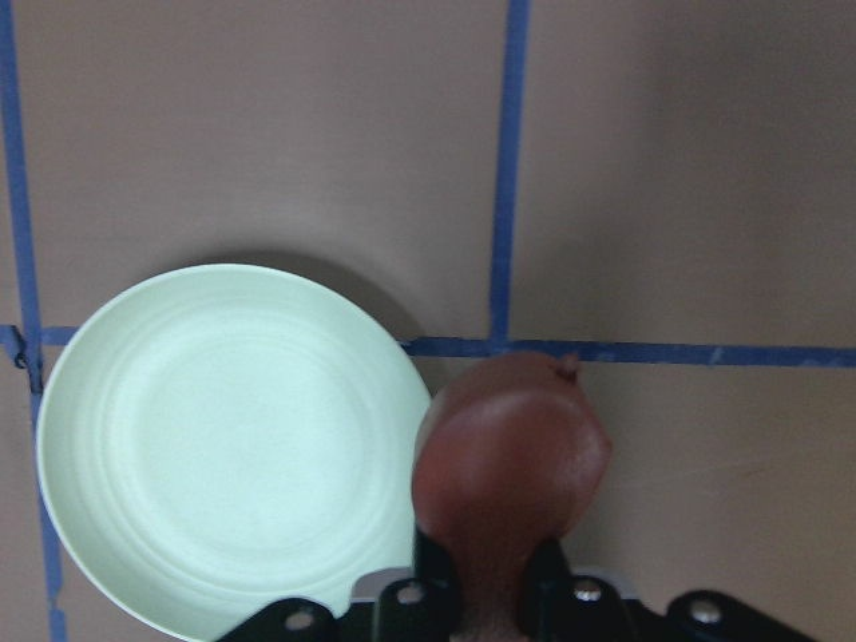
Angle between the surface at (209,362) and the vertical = 88 degrees
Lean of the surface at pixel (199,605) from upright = 52 degrees
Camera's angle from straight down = 10 degrees
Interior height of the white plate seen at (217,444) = 19 millimetres
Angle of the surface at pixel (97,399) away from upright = 59 degrees
